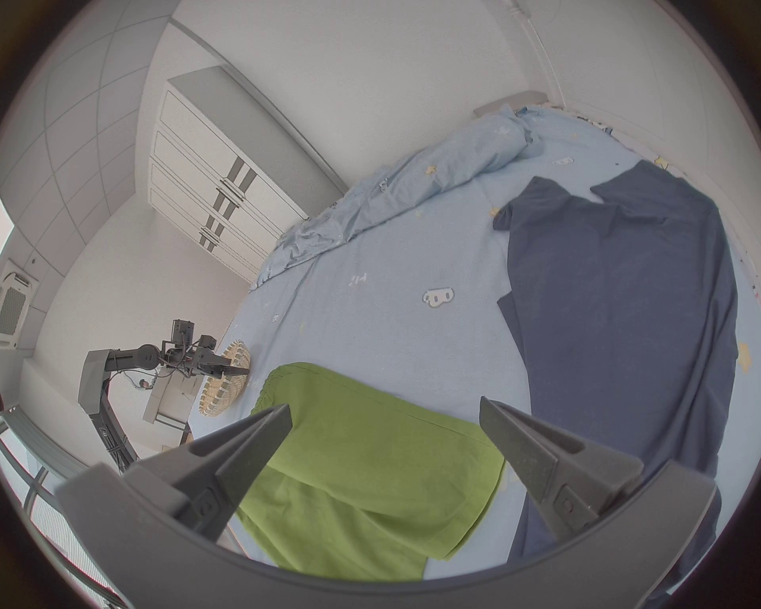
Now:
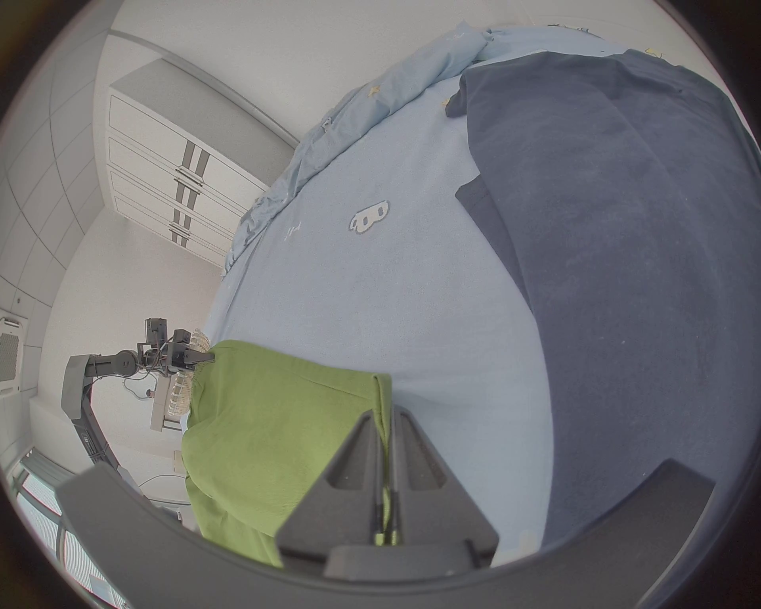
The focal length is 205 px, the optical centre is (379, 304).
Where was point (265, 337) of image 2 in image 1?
[345, 364]
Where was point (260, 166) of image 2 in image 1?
[301, 194]
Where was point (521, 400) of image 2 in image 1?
[519, 406]
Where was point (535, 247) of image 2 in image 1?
[531, 343]
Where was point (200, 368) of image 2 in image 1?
[268, 382]
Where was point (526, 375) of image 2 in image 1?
[522, 396]
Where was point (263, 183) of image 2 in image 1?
[303, 211]
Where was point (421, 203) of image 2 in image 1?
[476, 300]
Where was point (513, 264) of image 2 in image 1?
[521, 349]
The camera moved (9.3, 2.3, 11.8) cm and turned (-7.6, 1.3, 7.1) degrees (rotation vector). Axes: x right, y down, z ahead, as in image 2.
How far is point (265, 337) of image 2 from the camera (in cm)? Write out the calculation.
Match in image 1: (345, 364)
Lens distortion: too large to triangulate
Depth ≈ 25.1 cm
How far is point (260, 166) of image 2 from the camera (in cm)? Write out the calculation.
Match in image 1: (301, 194)
Lens distortion: too large to triangulate
Depth ≈ 105.9 cm
